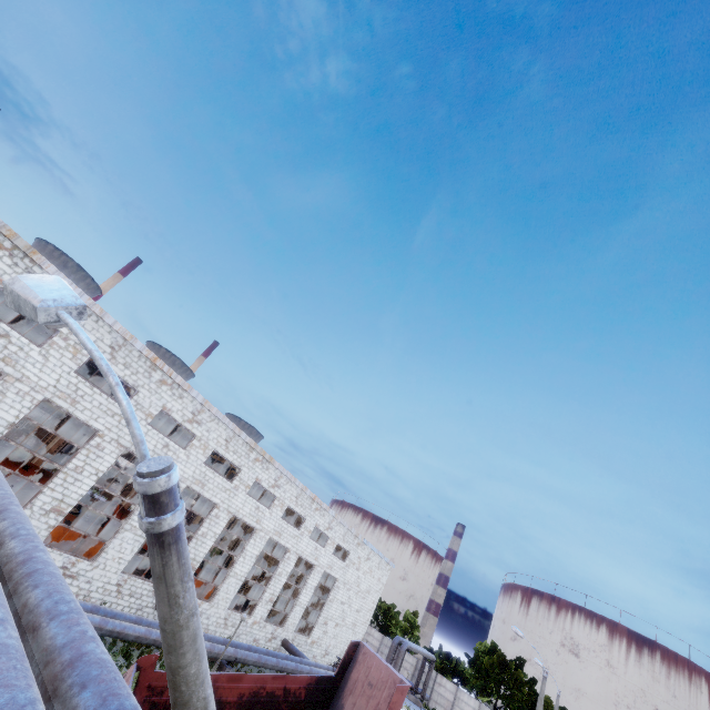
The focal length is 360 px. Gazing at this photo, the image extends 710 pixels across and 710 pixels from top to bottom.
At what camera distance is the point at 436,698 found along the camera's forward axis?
4641 centimetres

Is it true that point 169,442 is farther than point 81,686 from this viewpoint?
Yes

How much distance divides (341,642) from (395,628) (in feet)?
81.7

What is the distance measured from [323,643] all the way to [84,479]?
28801mm

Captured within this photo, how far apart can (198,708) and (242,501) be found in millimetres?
24313

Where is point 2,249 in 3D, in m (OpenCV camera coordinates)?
(-14.27, -4.29, 14.38)

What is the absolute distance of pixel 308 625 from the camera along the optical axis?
33250mm

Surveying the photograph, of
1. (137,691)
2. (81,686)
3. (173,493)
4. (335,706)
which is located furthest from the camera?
(335,706)

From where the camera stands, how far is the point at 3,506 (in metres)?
6.16

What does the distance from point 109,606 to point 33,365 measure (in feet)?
43.5

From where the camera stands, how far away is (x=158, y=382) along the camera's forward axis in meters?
19.6

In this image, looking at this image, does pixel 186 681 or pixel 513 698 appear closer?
pixel 186 681

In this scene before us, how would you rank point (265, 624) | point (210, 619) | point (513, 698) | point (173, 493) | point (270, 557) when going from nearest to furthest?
1. point (173, 493)
2. point (210, 619)
3. point (265, 624)
4. point (270, 557)
5. point (513, 698)

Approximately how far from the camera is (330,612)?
3409 cm

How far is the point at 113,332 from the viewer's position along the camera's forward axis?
17719 millimetres

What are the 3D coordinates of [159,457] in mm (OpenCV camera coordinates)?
(-1386, 727, 2514)

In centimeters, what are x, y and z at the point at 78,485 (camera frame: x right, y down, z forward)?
(-1338, 630, 1716)

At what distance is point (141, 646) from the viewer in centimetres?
1711

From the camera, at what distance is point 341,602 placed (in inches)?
1393

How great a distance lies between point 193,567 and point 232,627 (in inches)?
265

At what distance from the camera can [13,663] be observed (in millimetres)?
2857

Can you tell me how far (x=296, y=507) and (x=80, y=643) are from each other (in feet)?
89.3

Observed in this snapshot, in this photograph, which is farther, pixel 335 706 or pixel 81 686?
pixel 335 706
